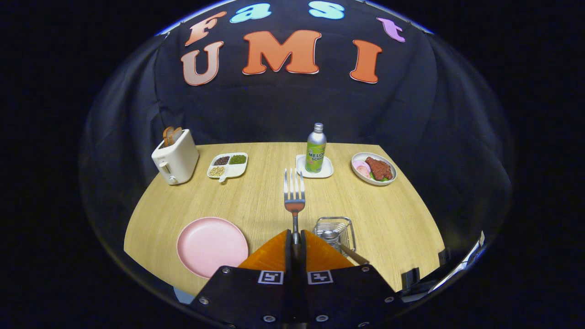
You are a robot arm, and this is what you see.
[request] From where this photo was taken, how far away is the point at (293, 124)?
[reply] 29.5 in
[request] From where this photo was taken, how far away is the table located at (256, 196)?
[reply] 17.8 in
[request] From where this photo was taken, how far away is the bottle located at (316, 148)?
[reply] 18.2 in
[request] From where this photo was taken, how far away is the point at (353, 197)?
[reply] 17.7 in
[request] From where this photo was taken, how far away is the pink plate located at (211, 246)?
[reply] 11.4 in
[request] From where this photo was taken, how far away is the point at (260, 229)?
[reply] 14.1 in
